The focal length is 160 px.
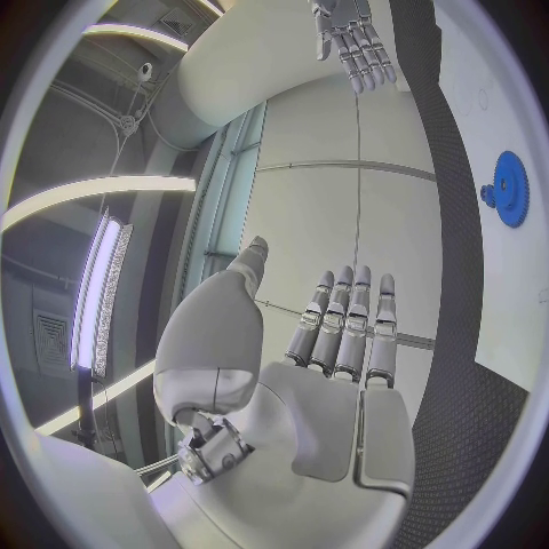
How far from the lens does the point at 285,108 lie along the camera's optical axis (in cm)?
123.1

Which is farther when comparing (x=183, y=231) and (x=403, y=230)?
(x=183, y=231)

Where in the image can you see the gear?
[510,189]

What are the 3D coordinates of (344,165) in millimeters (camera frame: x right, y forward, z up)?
(479, 949, 631)

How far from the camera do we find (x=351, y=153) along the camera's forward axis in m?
0.934

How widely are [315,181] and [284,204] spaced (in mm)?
264

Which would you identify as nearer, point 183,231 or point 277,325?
point 277,325

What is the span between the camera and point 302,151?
1.100 m

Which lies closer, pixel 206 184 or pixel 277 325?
pixel 277 325

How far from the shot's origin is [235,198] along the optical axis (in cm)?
168.0

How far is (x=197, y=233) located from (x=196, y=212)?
0.604 feet

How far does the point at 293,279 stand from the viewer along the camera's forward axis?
3.271ft

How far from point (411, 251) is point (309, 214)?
68.3cm

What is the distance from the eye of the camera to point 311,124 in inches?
42.95

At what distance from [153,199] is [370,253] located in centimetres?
193.4

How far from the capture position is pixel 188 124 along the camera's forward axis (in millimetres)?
1119

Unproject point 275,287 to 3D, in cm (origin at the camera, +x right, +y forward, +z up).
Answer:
(-1.8, 104.1, -6.5)

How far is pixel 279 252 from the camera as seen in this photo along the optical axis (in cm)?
106.4
